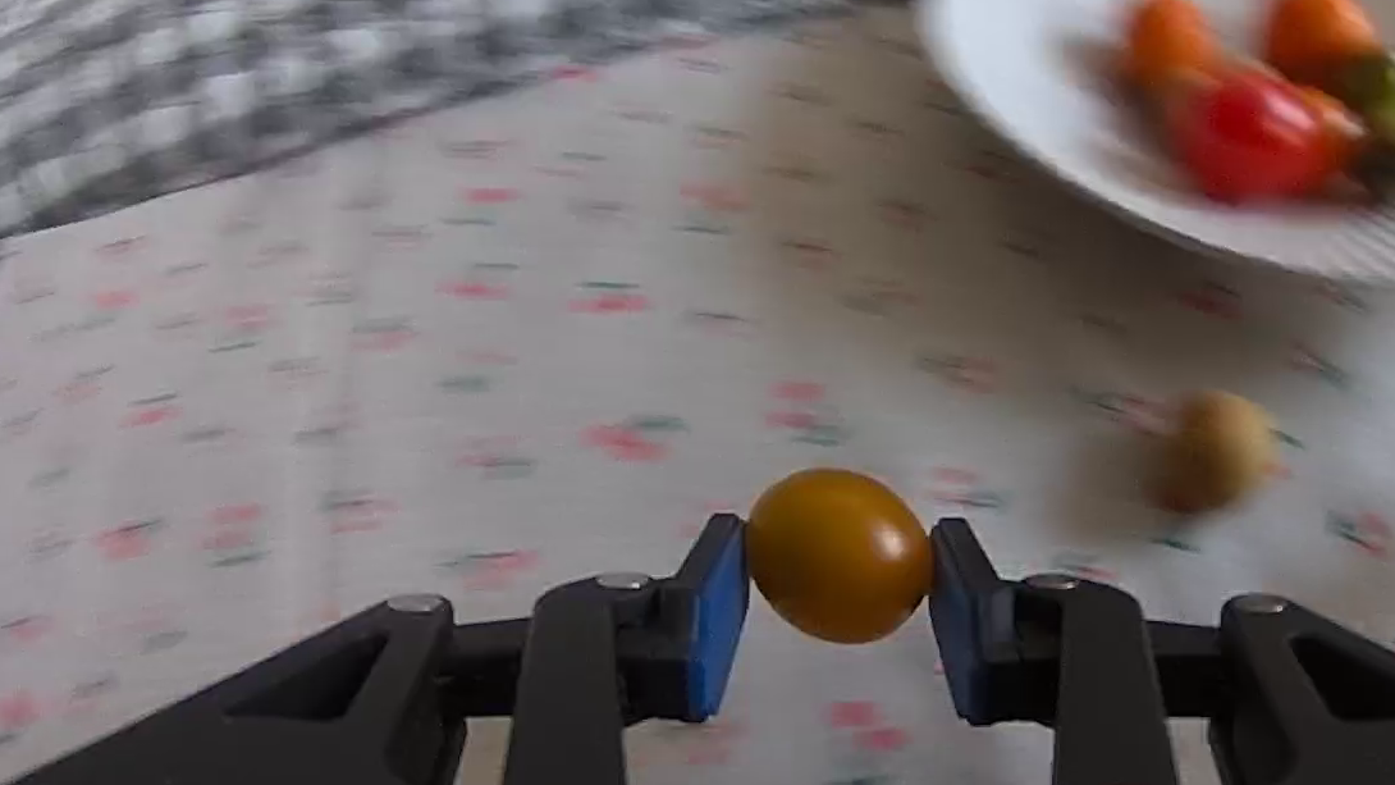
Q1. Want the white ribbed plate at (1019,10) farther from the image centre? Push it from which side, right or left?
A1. left

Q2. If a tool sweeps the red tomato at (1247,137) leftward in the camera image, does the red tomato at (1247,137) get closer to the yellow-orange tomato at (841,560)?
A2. yes

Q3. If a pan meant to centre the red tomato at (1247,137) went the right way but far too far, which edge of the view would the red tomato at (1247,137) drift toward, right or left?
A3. left

